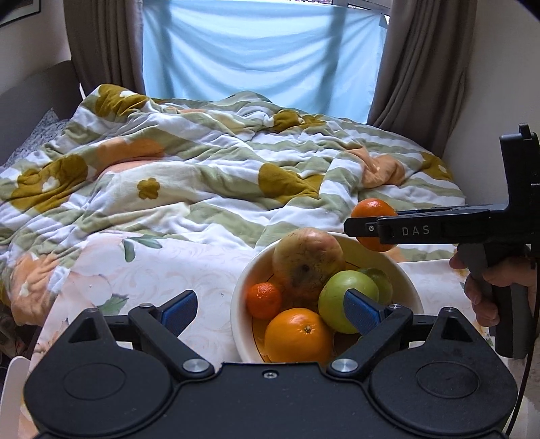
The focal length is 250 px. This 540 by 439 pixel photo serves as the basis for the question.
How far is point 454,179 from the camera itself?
0.96 metres

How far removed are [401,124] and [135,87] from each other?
1420 millimetres

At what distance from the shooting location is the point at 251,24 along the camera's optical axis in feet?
3.06

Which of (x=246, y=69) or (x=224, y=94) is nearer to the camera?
(x=246, y=69)

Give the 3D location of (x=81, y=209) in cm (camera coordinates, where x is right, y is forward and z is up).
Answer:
(-54.9, 57.6, 7.5)

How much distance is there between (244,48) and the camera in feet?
3.40

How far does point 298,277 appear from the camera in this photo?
0.726 ft

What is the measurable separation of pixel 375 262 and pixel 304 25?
125.8 centimetres

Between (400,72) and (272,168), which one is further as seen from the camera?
(400,72)

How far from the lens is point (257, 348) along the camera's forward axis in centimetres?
20.7

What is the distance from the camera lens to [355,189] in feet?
2.20

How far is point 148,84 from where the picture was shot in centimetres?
114.4

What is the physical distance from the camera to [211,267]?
0.28 m

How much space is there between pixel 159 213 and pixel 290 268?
46.4 centimetres

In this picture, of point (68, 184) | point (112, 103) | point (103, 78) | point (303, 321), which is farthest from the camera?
point (103, 78)

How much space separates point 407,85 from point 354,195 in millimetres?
799

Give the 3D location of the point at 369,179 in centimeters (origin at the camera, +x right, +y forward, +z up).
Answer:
(30.0, 71.2, 17.2)

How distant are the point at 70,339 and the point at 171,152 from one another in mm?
765

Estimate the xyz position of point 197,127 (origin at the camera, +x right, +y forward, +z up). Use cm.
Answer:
(-23.9, 74.6, 35.4)

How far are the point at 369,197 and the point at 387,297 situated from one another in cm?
53.9

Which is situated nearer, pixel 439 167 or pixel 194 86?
pixel 439 167

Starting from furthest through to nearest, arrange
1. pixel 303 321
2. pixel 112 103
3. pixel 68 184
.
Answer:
pixel 112 103
pixel 68 184
pixel 303 321

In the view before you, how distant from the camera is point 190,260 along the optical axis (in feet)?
0.94
